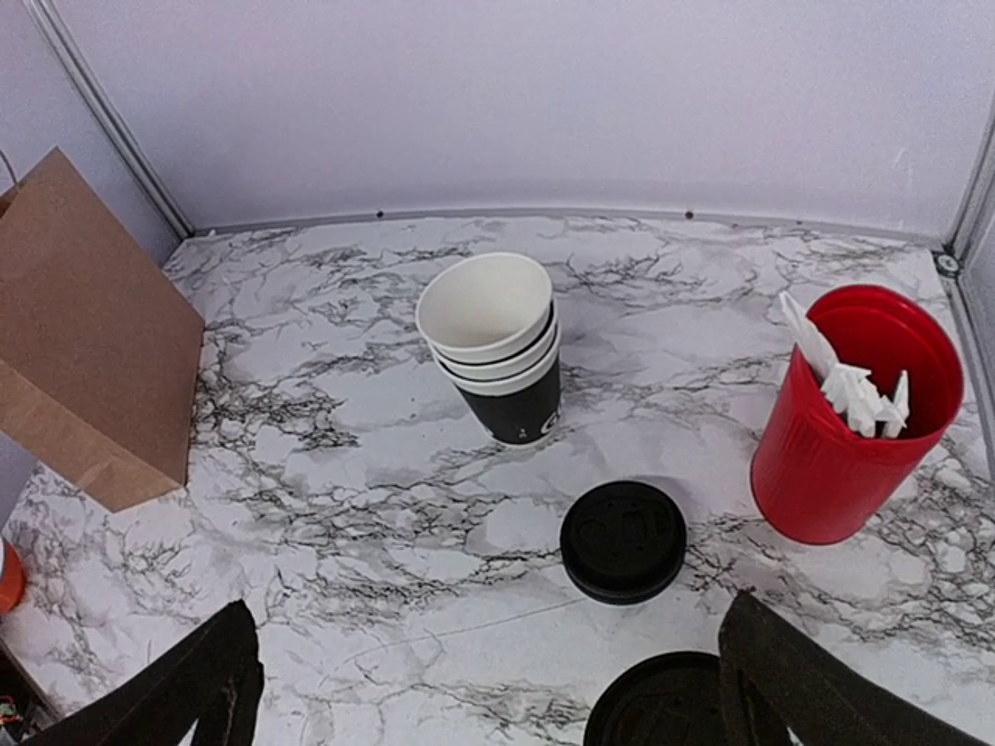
**Question:** Is the red cup @ (820, 477) the wrong answer to 'which is more to the right in this image, the red cup @ (820, 477) or the small black paper cup @ (516, 407)?'
**Answer:** no

**Question:** Which side of the red cup @ (820, 477), right or left in the camera view, faces away from the small black paper cup @ (516, 407)?
**Answer:** right

